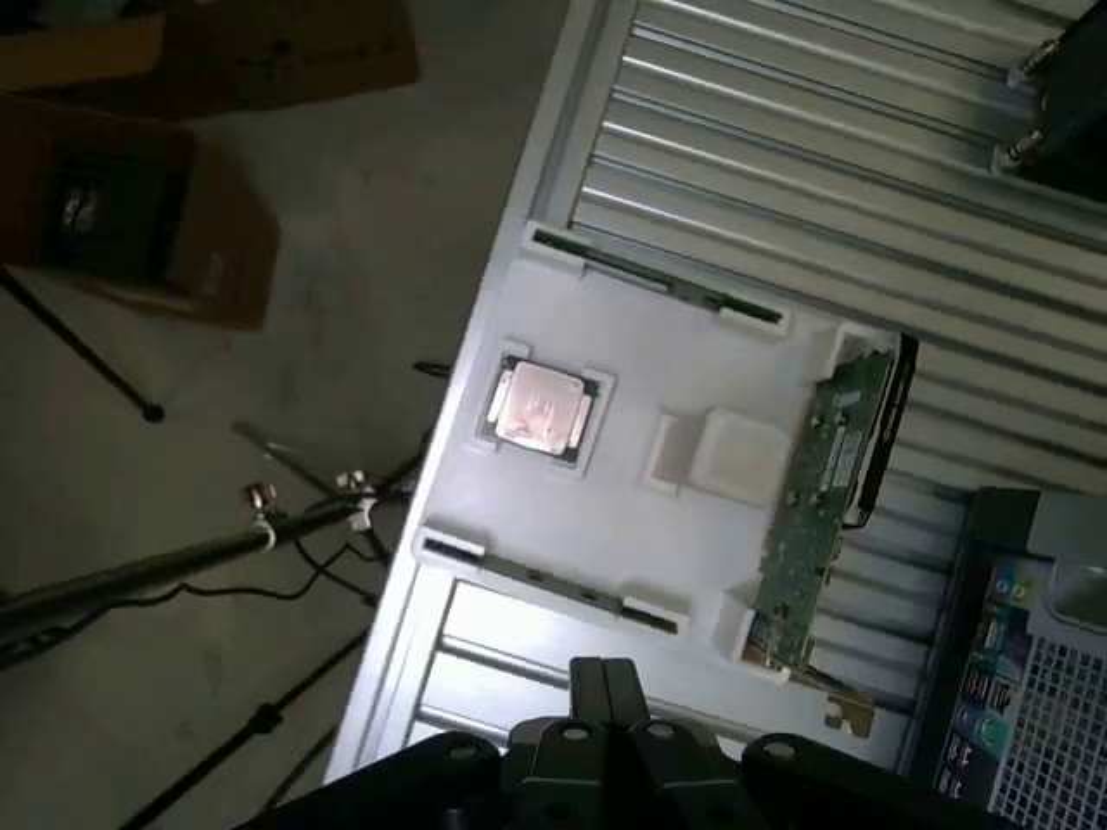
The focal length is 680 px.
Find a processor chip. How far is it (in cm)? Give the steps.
Position in the image: (540, 407)
Opposite edges: (494, 392), (585, 423)
Apparent span = √((585 - 494)² + (423 - 392)²) = 96 px
True span ≈ 5.1 cm
Distance from the camera = focal length × true span / apparent span = 680 × 5.1 / 96 = 36.1 cm
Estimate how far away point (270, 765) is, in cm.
118.1
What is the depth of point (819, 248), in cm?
38.2
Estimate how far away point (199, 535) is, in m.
1.208
